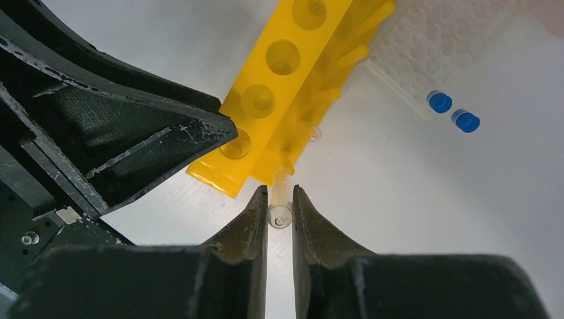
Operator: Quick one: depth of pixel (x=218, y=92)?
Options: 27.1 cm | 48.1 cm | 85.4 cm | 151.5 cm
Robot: 27.1 cm
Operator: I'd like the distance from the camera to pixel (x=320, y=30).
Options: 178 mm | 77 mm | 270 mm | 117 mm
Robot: 178 mm
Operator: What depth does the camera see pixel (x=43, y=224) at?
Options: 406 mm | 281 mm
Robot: 281 mm
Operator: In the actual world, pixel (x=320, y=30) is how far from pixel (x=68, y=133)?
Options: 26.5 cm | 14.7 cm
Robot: 14.7 cm
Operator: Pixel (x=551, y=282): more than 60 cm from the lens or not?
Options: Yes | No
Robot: No
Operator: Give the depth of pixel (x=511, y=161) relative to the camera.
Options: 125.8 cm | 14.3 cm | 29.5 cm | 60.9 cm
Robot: 29.5 cm
